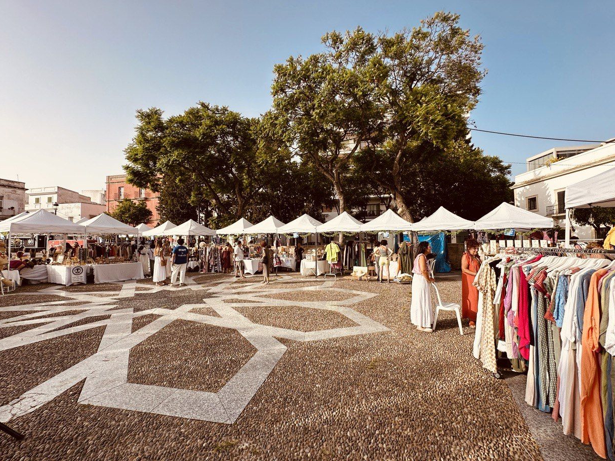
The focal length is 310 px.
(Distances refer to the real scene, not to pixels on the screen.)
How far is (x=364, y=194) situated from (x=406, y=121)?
42.6ft

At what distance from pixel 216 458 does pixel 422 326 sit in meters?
4.32

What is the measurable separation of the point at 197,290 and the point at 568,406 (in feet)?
33.1

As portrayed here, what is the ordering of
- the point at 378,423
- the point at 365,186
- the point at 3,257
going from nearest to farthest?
the point at 378,423
the point at 3,257
the point at 365,186

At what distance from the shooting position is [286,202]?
2906cm

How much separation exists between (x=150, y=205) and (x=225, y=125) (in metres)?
34.1

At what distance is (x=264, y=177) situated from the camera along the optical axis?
25746 mm

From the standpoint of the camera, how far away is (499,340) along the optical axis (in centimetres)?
358

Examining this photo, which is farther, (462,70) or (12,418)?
(462,70)

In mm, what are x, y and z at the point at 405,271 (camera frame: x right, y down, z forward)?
(4034, 1707, 12704)

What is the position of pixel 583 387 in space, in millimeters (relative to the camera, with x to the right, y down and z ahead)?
(2036, 1156, 2240)

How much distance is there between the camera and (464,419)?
283cm

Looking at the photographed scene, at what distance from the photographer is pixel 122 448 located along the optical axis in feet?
8.26

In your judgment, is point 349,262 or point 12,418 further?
point 349,262

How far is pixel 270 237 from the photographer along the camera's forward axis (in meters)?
24.9

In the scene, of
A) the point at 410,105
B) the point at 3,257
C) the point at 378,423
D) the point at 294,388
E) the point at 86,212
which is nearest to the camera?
the point at 378,423

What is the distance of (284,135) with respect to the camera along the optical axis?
16.8 m

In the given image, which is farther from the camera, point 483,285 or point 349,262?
point 349,262

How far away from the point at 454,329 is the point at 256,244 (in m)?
15.2

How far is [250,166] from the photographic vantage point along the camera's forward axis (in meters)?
22.7

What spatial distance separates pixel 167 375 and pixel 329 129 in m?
15.0

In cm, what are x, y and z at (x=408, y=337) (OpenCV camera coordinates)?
(172, 184, 525)

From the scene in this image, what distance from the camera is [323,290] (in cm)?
1024
